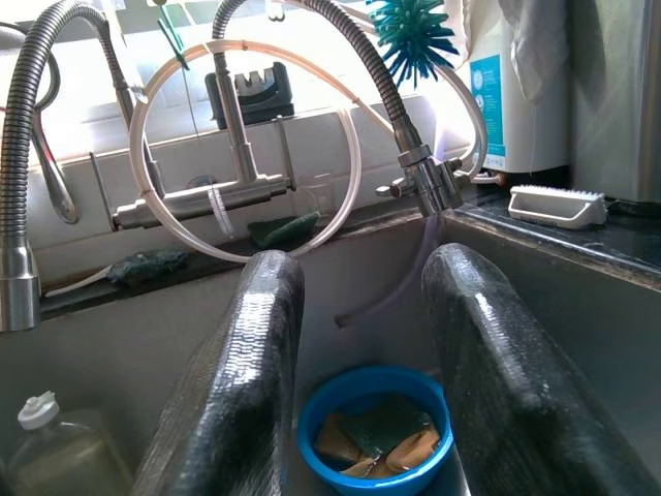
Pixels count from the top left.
At what distance from the camera does the blue bowl at 374,431 appear? 42.7 cm
Quick check: how far is the spot at pixel 358,355 from the blue bowl at 374,431? 8.8 cm
Tell which is farther away: the spot at pixel 358,355 or the spot at pixel 453,174. the spot at pixel 358,355
The spot at pixel 53,185 is how far from the camera? 40.8 cm
The spot at pixel 545,37 — depth? 35.3 cm
Estimate the camera's range to the spot at pixel 316,69. 40.2 cm
